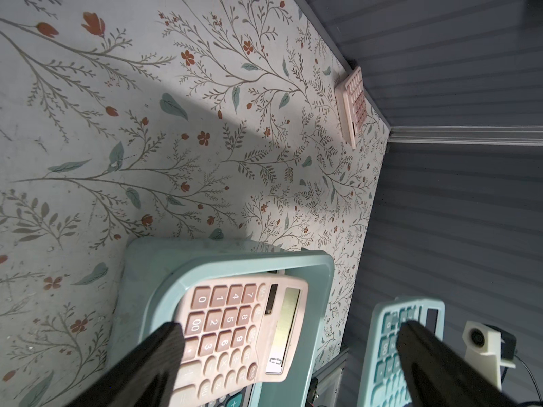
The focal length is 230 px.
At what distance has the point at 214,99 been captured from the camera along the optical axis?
0.947 ft

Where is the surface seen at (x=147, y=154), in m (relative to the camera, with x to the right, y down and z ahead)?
(-0.129, -0.048, 0.249)

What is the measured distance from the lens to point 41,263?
8.25 inches

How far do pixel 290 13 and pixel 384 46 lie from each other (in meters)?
0.214

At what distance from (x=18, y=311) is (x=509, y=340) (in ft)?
1.703

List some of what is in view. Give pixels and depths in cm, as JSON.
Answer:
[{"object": "pink calculator", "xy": [244, 324], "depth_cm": 22.9}]

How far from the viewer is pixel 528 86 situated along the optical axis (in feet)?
1.367

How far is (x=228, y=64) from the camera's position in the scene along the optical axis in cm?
29.3

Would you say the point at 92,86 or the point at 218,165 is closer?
the point at 92,86

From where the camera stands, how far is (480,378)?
6.1cm

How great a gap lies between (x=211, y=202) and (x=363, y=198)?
0.486 m

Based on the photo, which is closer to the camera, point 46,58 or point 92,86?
point 46,58

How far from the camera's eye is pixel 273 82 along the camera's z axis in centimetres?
34.7

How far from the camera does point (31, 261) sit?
8.09 inches

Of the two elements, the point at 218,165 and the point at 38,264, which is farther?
the point at 218,165

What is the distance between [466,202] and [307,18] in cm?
62.5

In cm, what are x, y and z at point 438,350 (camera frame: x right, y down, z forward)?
(5.5, 4.5, 7.1)

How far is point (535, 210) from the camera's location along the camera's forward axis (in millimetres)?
524
